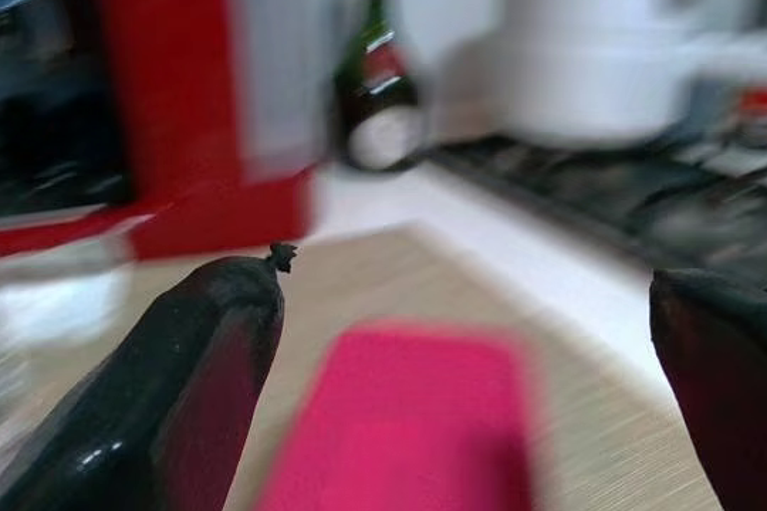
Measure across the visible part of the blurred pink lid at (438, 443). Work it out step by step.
Physical size ~ 6.2 cm
Edges: (284, 443), (529, 443)
Size in the image = 529 - 284 = 245 px
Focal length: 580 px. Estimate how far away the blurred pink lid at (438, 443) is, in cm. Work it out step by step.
Depth = focal length * physical size / size in the image = 580 * 6.2 / 245 = 14.7 cm
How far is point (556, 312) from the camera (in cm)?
33.8
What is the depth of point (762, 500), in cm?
7.1
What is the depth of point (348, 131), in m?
0.55
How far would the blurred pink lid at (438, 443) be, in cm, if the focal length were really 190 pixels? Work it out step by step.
Depth = focal length * physical size / size in the image = 190 * 6.2 / 245 = 4.8 cm
